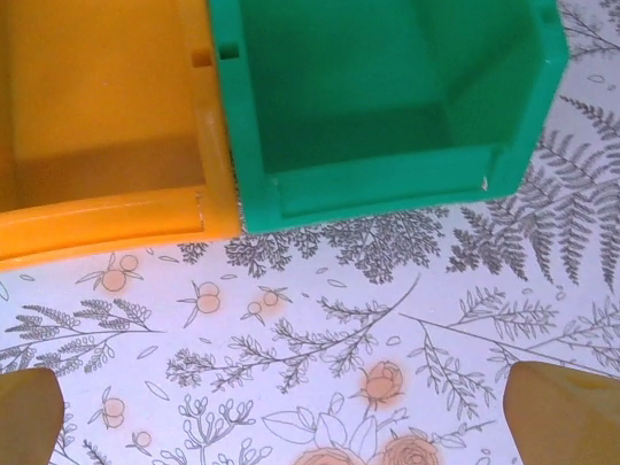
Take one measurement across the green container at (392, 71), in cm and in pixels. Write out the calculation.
Actual size ≈ 12.0 cm
Opposite edges: (221, 89), (564, 38)
Apparent size = sqrt((564 - 221)^2 + (89 - 38)^2) = 347 px
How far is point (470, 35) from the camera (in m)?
0.196
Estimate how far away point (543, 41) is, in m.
0.154
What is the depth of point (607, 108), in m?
0.234
